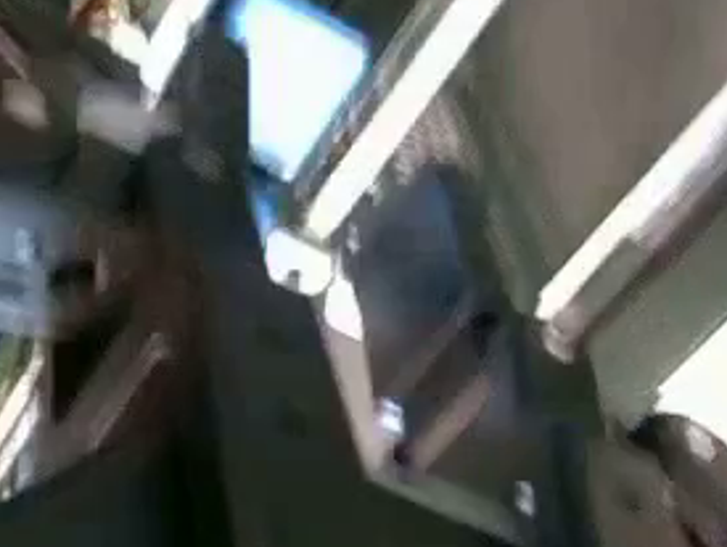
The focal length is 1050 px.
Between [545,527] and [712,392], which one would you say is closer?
[545,527]

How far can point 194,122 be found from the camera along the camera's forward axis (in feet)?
0.392

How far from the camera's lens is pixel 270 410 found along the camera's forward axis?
0.080 m

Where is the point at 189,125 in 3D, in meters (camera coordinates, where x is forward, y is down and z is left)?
(0.118, -0.017, 0.020)

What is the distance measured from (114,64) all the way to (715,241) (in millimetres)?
140

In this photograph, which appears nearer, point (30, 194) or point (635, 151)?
point (30, 194)

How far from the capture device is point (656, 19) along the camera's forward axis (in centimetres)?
23.9

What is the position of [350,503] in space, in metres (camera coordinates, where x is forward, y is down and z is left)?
(0.076, 0.016, 0.001)

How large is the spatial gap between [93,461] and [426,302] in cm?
6.3

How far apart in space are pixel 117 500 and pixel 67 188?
39mm

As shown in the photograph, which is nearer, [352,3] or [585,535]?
[585,535]

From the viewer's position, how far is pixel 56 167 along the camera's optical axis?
0.102 metres

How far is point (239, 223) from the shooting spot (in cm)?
10.2

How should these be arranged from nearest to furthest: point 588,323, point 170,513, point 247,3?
point 170,513
point 247,3
point 588,323

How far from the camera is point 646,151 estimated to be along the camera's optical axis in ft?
0.726

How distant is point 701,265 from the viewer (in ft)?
0.582

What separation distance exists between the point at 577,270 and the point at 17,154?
0.367ft

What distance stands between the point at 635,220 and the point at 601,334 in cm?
2.0

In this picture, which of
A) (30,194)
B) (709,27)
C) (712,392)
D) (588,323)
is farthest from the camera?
(712,392)

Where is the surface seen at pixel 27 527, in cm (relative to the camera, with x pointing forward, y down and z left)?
(6.7, 1.7, 2.2)

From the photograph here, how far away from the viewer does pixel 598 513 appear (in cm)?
8.9

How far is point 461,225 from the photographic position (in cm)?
13.7

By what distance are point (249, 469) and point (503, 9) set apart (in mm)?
272
